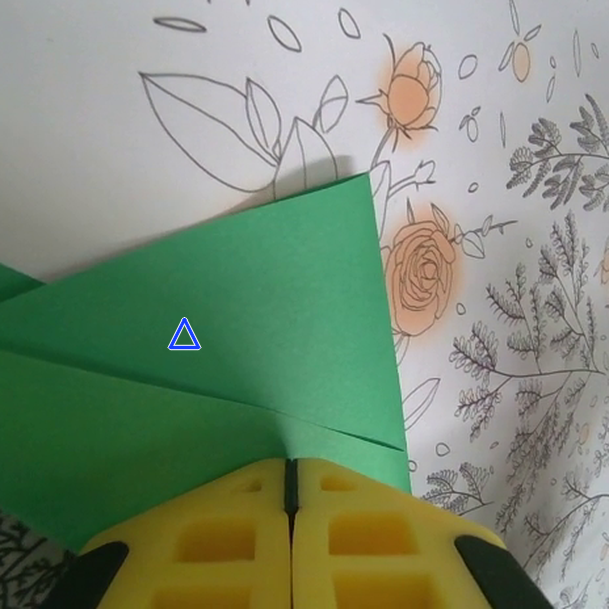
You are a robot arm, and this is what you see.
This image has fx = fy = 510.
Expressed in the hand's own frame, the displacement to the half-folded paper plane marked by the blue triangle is 1.6 centimeters to the left, 3.3 centimeters up and 0.3 centimeters back.
